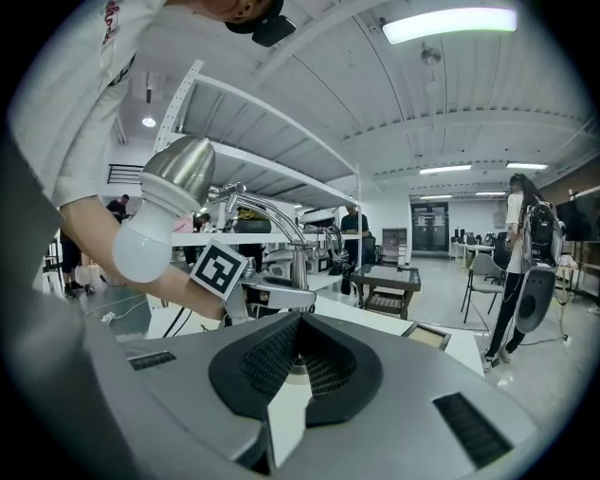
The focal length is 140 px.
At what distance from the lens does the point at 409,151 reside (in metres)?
2.341

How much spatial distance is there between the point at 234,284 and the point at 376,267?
171.3 cm

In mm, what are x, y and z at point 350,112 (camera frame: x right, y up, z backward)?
(753, 1928, -1655)

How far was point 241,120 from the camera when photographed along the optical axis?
0.809m

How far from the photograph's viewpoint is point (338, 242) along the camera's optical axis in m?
1.268

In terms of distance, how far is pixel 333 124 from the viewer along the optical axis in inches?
77.71

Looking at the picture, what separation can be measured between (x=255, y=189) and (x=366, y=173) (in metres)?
3.787

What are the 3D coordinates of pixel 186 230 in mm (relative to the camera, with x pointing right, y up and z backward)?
(-556, 48, -591)

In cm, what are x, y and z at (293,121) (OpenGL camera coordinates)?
(-5.1, 86.8, -87.2)

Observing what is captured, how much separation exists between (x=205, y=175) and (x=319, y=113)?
2510 mm

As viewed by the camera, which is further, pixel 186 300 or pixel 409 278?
pixel 409 278

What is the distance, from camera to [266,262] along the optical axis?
1.246 meters

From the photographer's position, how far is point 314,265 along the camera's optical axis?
1.338m

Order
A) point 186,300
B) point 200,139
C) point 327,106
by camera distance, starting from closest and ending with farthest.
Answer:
point 200,139 < point 186,300 < point 327,106

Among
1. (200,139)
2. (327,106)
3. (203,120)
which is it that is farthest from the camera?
(327,106)

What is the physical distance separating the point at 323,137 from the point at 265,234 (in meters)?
2.541

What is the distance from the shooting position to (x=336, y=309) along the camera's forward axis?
0.479 metres

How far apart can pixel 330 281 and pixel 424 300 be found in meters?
1.831

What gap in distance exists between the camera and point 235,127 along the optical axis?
873 millimetres

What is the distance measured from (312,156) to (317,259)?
1055 mm

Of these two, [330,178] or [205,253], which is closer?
[205,253]

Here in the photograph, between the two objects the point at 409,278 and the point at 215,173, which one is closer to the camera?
the point at 215,173

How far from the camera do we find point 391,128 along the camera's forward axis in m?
1.747
